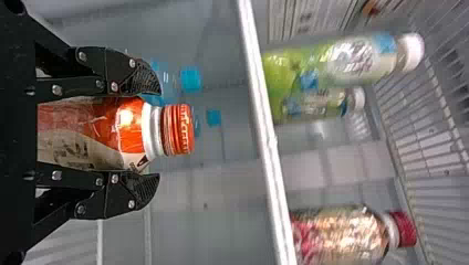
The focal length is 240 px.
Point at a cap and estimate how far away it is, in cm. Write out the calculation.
Location: (179, 129)
Endpoints: (160, 130), (192, 128)
Apparent span = √((192 − 160)² + (130 − 128)²) = 32 px
Actual span ≈ 2.1 cm
Depth = focal length × actual span ÷ apparent span = 240 × 2.1 ÷ 32 = 15.8 cm
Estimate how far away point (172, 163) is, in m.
0.598
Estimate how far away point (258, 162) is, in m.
0.558
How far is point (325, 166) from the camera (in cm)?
53.3
